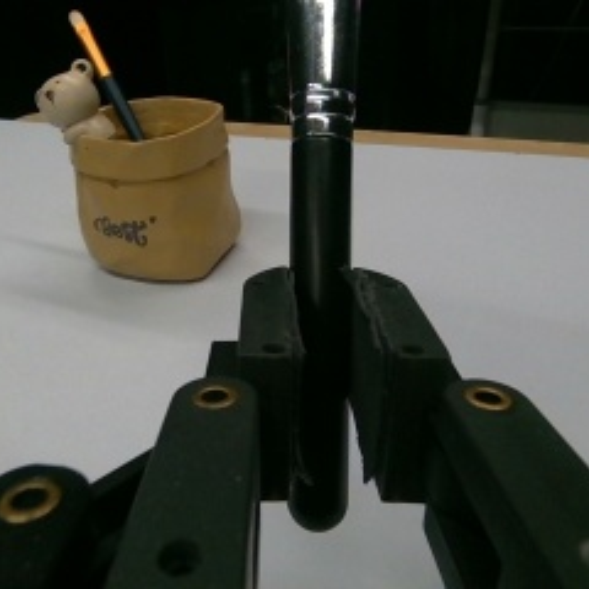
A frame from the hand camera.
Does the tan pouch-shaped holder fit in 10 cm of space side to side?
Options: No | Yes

Yes

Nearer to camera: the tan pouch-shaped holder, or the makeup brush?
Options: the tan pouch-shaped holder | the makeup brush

the makeup brush

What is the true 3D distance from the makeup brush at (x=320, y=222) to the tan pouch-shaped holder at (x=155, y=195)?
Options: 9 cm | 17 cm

17 cm

